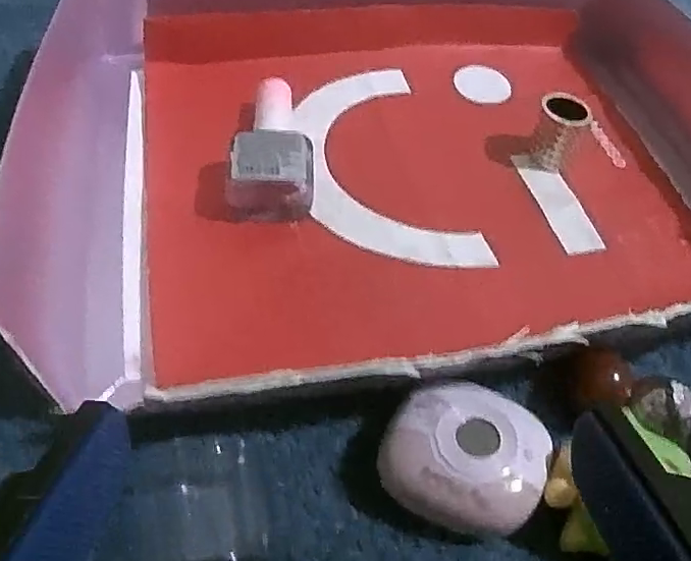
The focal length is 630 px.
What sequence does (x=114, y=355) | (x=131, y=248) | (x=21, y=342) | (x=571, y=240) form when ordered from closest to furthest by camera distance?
(x=21, y=342), (x=114, y=355), (x=131, y=248), (x=571, y=240)

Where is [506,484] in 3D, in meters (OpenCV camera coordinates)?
(0.045, 0.058, 0.169)

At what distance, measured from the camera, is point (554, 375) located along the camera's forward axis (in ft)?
0.707

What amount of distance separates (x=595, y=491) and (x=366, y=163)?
0.666 ft

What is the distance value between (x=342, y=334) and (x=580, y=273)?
10.6cm

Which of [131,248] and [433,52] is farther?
[433,52]

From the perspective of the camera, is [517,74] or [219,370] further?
[517,74]

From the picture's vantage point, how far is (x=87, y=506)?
0.094m

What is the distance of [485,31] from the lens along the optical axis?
1.125ft

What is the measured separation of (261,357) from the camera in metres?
0.210

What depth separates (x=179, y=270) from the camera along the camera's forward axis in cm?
23.0

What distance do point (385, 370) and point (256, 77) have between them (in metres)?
0.199

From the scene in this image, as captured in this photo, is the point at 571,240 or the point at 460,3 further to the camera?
the point at 460,3

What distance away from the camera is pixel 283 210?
0.247 meters

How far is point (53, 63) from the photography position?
0.696 feet

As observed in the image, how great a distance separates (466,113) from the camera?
314mm

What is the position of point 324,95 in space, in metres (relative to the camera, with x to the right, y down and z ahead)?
(-0.011, -0.093, 0.307)

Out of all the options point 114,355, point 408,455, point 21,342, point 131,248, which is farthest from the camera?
point 131,248

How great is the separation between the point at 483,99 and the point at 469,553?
0.769ft

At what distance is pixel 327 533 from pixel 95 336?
0.103 meters

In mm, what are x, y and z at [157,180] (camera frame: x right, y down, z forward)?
(-80, -42, 259)

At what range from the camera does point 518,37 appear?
34.9cm

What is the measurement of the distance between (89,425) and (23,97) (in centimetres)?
12.8
